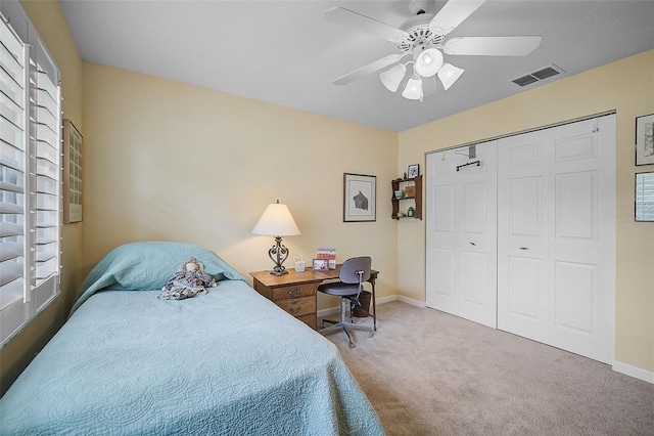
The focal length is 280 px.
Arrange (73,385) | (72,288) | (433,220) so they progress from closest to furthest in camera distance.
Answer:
(73,385) < (72,288) < (433,220)

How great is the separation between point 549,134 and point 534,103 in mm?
340

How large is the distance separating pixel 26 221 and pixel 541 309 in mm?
3866

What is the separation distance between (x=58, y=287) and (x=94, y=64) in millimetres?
1884

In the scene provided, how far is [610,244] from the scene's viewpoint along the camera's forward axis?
2385mm

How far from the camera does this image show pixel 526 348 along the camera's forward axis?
8.84ft

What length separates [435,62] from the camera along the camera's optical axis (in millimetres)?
1604

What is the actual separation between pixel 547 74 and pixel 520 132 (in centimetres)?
59

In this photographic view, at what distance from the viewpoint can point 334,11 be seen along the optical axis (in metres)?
1.27

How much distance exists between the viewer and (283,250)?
10.1 feet

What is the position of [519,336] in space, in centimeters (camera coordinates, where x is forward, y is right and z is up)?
(296, 204, -125)

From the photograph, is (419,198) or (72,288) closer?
(72,288)

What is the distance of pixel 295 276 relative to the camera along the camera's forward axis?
279 cm

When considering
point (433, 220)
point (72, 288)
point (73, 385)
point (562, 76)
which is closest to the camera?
point (73, 385)

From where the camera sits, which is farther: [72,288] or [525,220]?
[525,220]

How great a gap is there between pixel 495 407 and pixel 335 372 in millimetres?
1488

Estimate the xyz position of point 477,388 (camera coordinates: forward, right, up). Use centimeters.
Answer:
(206, 111, -126)

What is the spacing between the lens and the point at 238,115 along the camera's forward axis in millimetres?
2977

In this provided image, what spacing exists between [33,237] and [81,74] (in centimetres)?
182

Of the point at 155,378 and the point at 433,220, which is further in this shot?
the point at 433,220

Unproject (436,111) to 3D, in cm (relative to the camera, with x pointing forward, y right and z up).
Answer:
(339, 133, 130)

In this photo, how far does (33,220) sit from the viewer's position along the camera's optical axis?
1.18 m

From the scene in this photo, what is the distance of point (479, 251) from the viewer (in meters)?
3.34
